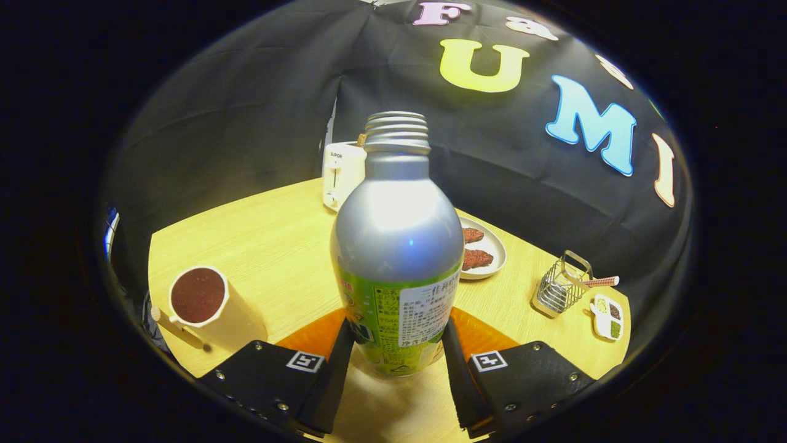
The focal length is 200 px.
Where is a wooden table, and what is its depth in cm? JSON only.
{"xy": [276, 246], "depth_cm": 34.6}
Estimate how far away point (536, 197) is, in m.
0.495
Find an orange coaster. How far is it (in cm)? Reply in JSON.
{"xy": [310, 337], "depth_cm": 9.3}
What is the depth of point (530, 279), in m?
0.327
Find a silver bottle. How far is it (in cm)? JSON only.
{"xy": [396, 234], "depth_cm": 7.2}
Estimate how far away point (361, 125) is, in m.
0.818
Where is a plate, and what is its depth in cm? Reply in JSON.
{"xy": [495, 249], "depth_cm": 37.6}
